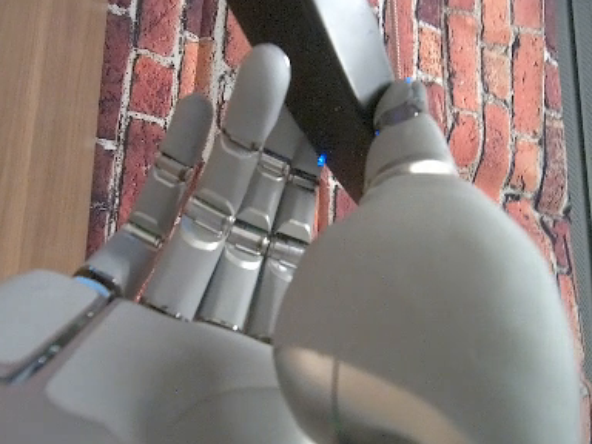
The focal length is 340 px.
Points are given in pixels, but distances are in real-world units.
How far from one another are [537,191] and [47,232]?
0.78 metres

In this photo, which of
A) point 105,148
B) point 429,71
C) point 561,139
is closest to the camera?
point 105,148

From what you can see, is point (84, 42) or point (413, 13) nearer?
point (84, 42)

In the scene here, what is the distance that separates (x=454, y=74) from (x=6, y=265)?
70.0cm

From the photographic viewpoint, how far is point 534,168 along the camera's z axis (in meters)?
0.68

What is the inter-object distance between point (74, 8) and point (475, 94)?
0.63m

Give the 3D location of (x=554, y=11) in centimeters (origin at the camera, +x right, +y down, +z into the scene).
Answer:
(48.4, -36.7, 73.6)

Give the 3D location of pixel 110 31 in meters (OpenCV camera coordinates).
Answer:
(-0.277, -0.260, 0.495)

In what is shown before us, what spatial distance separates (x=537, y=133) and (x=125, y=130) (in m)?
0.72

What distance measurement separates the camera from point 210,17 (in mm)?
550

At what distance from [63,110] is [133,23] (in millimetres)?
230

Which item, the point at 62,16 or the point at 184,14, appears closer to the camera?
the point at 62,16

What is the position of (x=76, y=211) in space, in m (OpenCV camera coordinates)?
(-0.269, -0.011, 0.392)

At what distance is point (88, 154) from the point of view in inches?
16.82

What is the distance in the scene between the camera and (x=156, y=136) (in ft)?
1.63

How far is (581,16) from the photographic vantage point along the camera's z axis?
126.4 cm

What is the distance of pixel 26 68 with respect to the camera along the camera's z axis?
10.85 inches

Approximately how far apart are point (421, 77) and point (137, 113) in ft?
1.55

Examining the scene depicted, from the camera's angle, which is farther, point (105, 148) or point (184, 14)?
point (184, 14)

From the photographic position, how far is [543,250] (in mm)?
641

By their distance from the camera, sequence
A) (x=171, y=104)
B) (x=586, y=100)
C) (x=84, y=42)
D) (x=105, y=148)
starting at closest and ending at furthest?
(x=84, y=42)
(x=105, y=148)
(x=171, y=104)
(x=586, y=100)

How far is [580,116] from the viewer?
4.091 ft

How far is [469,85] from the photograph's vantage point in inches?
26.02
